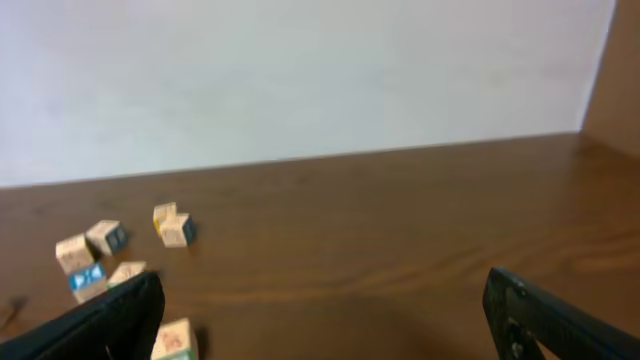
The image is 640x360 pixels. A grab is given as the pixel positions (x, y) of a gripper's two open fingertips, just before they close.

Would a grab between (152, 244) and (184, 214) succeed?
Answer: Yes

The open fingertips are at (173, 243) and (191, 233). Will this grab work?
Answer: No

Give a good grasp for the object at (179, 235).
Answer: [[153, 242], [199, 222]]

